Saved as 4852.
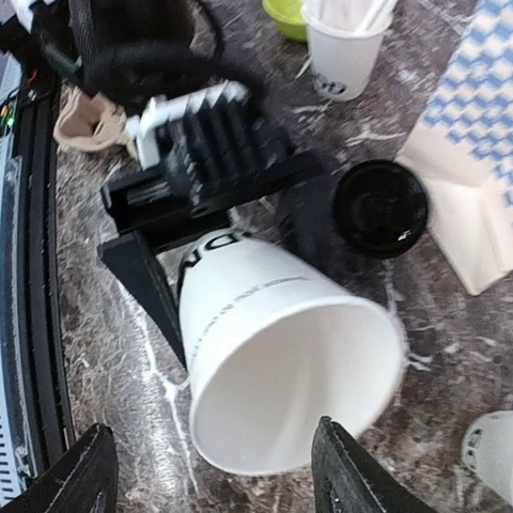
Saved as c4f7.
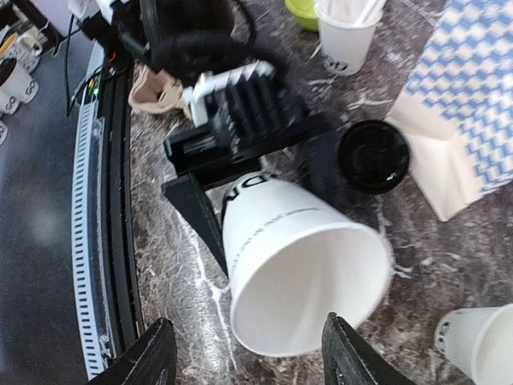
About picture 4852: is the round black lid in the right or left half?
right
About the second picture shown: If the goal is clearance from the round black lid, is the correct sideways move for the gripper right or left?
left
